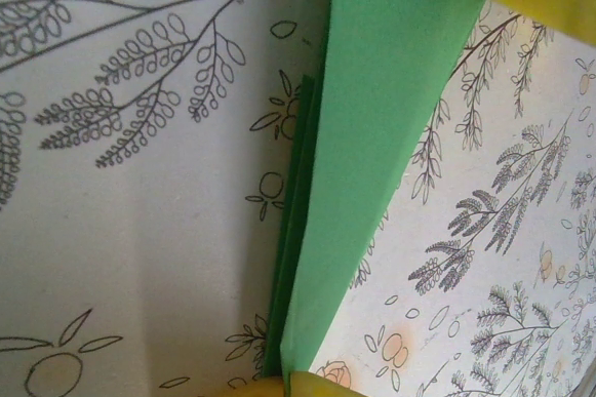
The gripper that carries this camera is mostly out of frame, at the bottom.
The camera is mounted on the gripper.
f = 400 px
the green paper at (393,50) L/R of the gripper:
right
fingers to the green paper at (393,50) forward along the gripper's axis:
3.1 centimetres
